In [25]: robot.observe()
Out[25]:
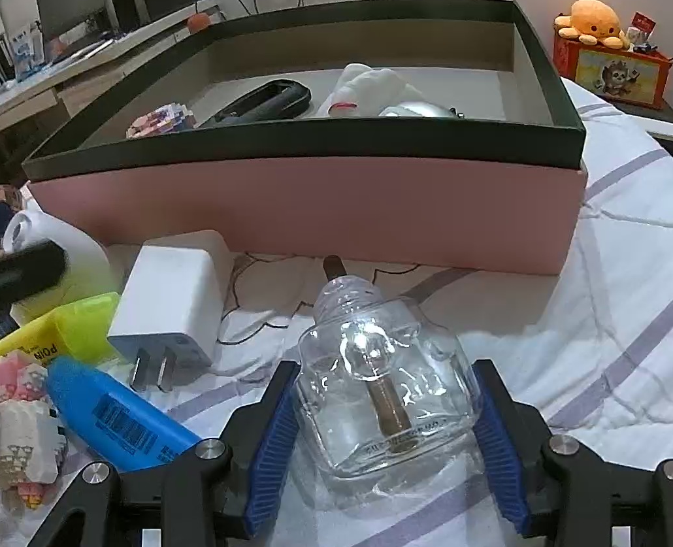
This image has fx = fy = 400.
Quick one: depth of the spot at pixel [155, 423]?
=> 0.109 metres
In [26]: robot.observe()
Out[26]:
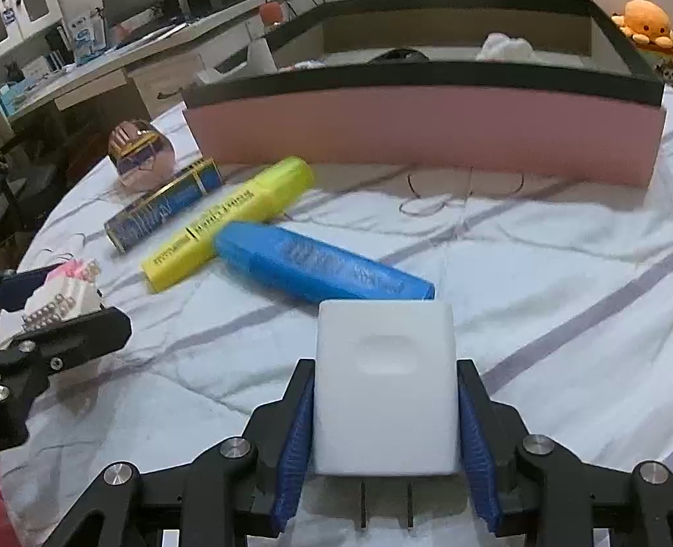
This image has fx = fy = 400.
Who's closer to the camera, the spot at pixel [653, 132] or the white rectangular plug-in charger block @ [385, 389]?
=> the white rectangular plug-in charger block @ [385, 389]
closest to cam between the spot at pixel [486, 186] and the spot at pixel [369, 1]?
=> the spot at pixel [486, 186]
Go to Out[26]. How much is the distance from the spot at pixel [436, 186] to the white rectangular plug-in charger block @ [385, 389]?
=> 0.120 metres
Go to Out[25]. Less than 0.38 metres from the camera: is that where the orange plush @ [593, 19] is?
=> no
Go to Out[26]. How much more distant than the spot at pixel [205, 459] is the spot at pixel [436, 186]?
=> 0.115 metres
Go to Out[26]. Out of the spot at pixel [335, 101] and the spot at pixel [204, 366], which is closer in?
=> the spot at pixel [204, 366]
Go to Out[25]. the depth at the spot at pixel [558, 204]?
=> 0.110 metres
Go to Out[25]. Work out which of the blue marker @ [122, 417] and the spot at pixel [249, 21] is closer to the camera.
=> the blue marker @ [122, 417]
